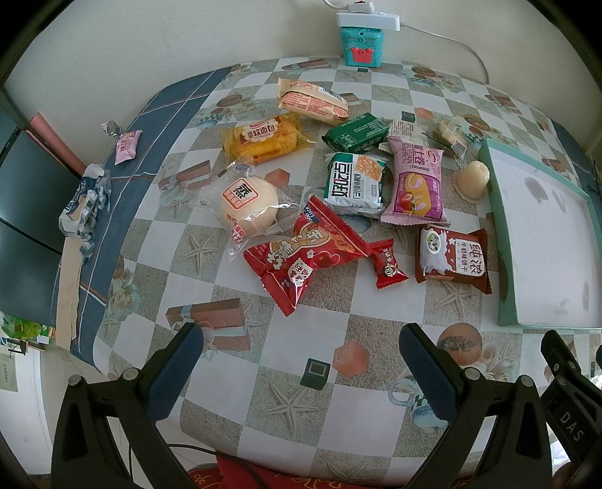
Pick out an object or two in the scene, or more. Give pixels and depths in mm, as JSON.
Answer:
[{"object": "red bag", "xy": [301, 260], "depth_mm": 172}]

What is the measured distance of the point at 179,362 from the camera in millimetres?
78

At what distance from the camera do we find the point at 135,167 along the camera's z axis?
33.8cm

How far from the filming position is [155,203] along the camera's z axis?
28.6 centimetres

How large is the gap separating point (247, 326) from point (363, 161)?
200 millimetres

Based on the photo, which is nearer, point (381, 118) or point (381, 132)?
point (381, 132)

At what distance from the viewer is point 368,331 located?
0.616 feet

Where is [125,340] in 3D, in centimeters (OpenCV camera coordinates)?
(-22.3, 10.5, 22.1)

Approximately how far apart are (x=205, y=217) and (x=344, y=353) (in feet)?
0.699

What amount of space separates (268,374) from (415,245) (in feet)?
0.597

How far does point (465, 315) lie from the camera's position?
0.571 ft

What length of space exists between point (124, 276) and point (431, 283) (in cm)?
37.2

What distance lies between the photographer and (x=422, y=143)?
223mm

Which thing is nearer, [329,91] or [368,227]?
[368,227]

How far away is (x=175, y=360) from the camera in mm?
76

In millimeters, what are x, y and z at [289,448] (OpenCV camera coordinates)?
(-9, 171, 157)

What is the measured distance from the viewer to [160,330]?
218 millimetres

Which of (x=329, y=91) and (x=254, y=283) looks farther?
(x=329, y=91)
